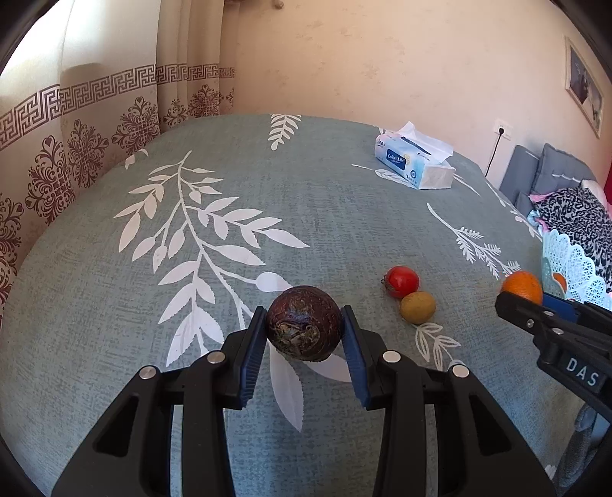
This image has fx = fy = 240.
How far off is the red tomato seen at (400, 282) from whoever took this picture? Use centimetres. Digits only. 16
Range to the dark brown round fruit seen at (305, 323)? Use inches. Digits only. 4
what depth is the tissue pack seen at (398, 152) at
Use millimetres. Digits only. 332
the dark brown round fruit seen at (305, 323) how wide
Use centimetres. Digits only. 4
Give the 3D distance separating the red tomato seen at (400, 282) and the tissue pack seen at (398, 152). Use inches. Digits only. 10
